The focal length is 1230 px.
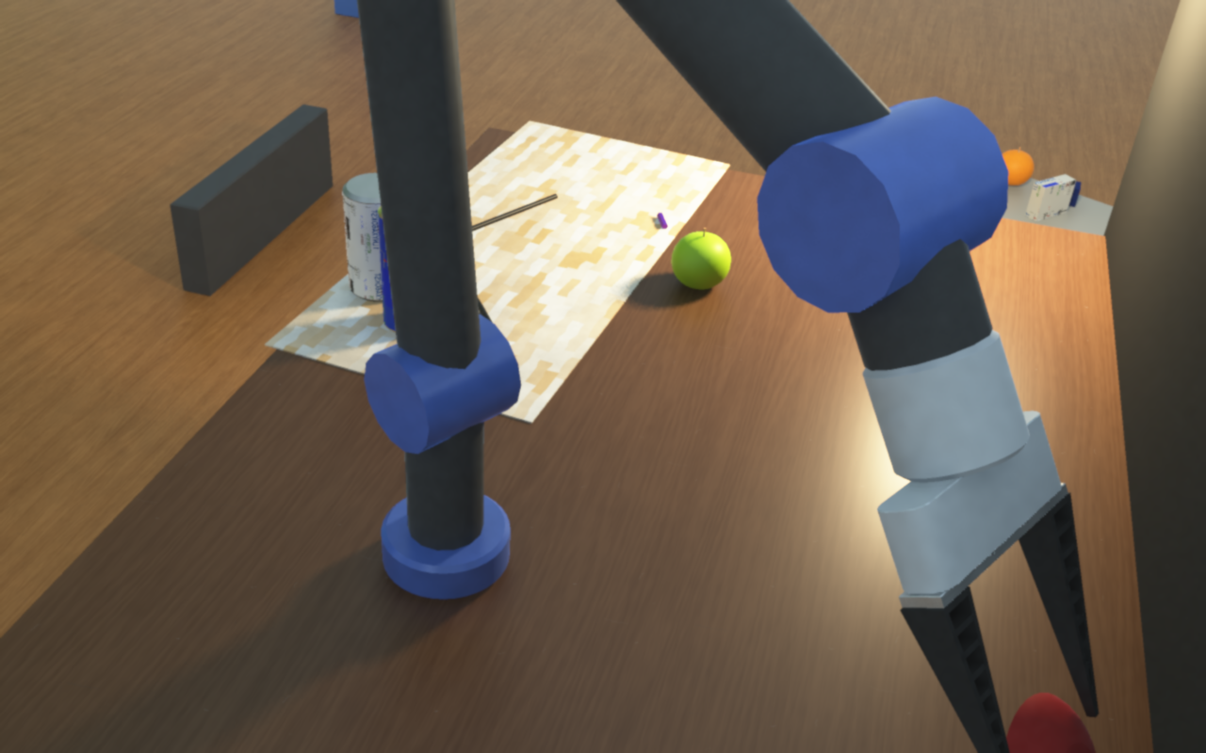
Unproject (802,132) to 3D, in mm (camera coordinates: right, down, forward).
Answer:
(88, -107, 543)

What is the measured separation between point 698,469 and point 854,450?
6.00 inches

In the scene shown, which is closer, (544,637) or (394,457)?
(544,637)

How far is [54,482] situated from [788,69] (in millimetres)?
1997

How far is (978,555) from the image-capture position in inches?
21.67

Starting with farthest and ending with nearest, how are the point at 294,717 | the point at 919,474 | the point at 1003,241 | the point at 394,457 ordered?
the point at 1003,241, the point at 394,457, the point at 294,717, the point at 919,474

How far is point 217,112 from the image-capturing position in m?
3.562

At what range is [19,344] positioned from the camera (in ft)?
8.364

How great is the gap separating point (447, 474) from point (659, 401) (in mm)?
331

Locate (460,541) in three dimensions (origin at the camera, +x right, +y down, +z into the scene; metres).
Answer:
(-0.110, 0.128, 0.954)

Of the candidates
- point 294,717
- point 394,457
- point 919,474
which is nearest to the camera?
point 919,474

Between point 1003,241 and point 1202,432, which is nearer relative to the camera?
point 1202,432

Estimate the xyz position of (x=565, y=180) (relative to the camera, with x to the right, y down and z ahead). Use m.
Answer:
(-0.047, -0.251, 1.575)

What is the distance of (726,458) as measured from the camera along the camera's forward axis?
44.30 inches

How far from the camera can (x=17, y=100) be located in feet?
11.655

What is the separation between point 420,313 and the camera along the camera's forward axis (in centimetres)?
83.9

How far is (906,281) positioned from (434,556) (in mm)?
523

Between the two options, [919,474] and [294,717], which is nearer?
[919,474]

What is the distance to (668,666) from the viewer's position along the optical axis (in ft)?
3.007

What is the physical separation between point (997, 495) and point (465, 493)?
0.463 meters

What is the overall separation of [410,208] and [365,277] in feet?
1.656

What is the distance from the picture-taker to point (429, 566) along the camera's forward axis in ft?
3.085

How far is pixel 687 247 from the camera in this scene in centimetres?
134.0
